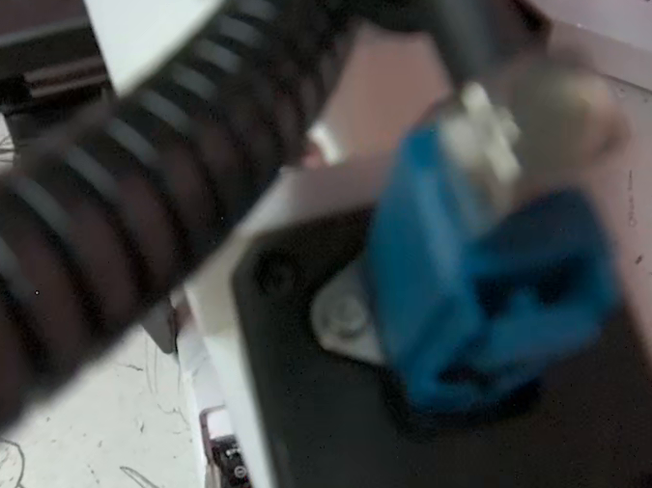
### depth of the spot at <278, 482>
[centimeters]
4.8

### Give the depth of the spot at <190, 463> relative to the camera. [centimeters]
16.9

### Say whether the spot at <261, 412> sits closer to the lens than the spot at <89, 8> does.
Yes.

### Is it the spot at <5, 455> or the spot at <541, 408> that's farther from the camera?
spot at <5, 455>

